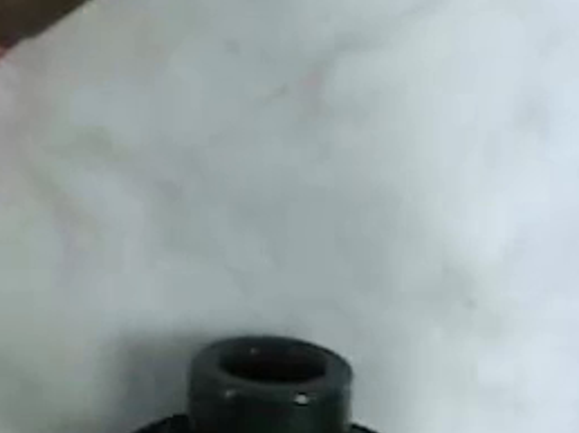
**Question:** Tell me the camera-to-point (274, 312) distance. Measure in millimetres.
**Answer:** approximately 117 millimeters

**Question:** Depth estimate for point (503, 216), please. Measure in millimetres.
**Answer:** approximately 115 millimeters

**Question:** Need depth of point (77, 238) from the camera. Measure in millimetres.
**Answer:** approximately 112 millimeters

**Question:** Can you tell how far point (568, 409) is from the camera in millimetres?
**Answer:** approximately 119 millimeters

